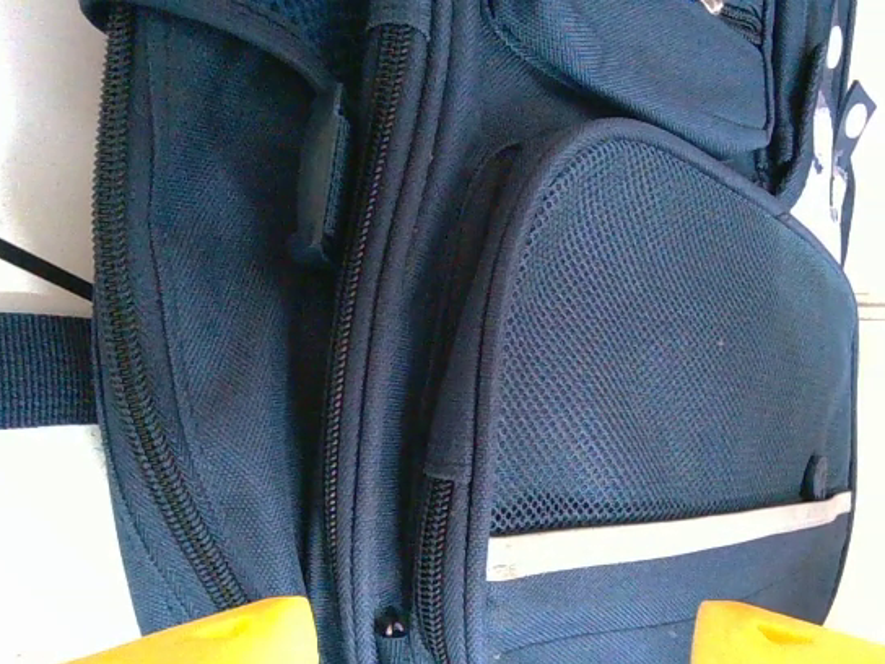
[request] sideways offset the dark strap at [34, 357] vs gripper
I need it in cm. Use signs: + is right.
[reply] -10.1
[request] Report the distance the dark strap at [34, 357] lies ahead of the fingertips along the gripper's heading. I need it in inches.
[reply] 2.2
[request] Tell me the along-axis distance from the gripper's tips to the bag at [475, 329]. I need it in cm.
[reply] 5.3
